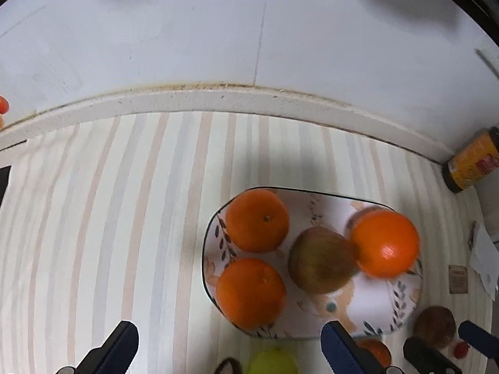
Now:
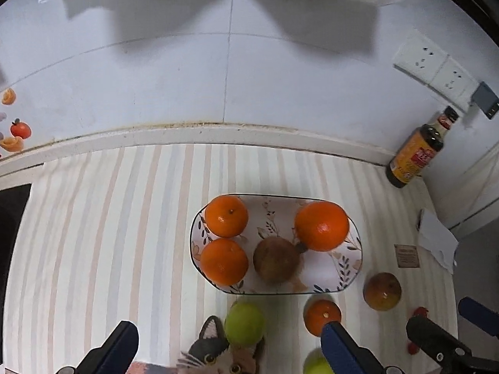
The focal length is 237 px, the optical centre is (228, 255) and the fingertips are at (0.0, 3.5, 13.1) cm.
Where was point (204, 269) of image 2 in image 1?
[221, 303]
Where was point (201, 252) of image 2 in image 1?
[218, 275]
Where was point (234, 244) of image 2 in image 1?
[268, 269]
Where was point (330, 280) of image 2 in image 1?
[383, 316]
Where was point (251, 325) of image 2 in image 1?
out of view
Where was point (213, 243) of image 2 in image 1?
[236, 265]
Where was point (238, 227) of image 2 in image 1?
[275, 240]
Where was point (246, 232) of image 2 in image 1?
[284, 245]
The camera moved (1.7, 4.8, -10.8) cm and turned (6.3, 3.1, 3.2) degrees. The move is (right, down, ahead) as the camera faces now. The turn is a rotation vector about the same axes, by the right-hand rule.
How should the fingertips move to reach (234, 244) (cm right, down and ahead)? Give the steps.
Match in image 1: (268, 269)
Lens distortion: small
With the camera's turn undone = (268, 269) rotated by (-6.3, -3.1, -3.2) degrees = (257, 293)
Disparity in y = 293 - 244 = 49 px
Pixels from centre = 293 - 255 = 38 px
Depth = (focal length * move down - pixels from centre * move ahead) / disparity = (237 * 4.8 - 38 * (-10.8)) / 49 = (1137.6 - (-410.4)) / 49 = 1548 / 49 = 31.6 cm
Right of the camera = (x - centre x) * depth / focal length = (234 - 228) * 31.6 / 237 = 0.8 cm
Down from the camera = (y - centre y) * depth / focal length = (244 - 255) * 31.6 / 237 = -1.5 cm
From the fingertips = (right, down, depth) - fingertips = (0.8, -1.5, 31.6) - (0.0, 3.5, 13.1) = (0.8, -5.0, 18.5) cm
Is that point where the fingertips would close? no
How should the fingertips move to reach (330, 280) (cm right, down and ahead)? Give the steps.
Match in image 1: (383, 316)
Lens distortion: too large to triangulate
Estimated depth ~ 34.1 cm
Right of the camera ~ 15.8 cm
Down from the camera ~ 4.0 cm
From the fingertips = (right, down, depth) - fingertips = (15.8, 4.0, 34.1) - (0.0, 3.5, 13.1) = (15.8, 0.5, 21.0) cm
Is that point where the fingertips would close? no
